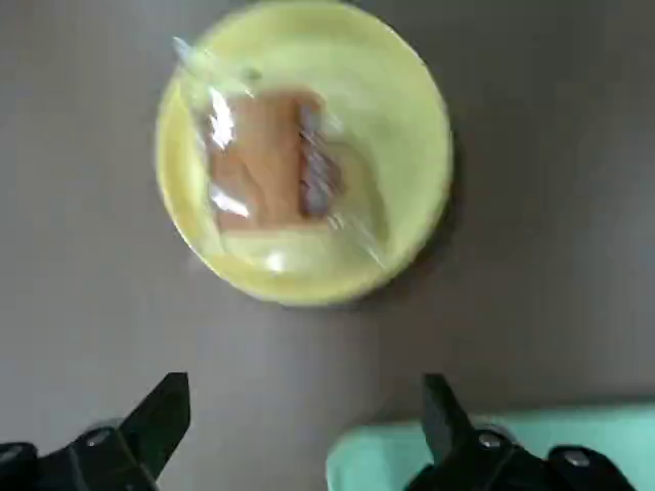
Is the yellow plate at 409,134 on the left or right of the gripper as seen in the photo?

right

Along the tool's up/down axis, how far is the yellow plate at 409,134 from the gripper's pointing line? Answer in cm. Roughly is fine.

up by 11 cm

How far is the yellow plate at 409,134 from where the picture was taken? Answer in cm. Roughly is fine.

25 cm

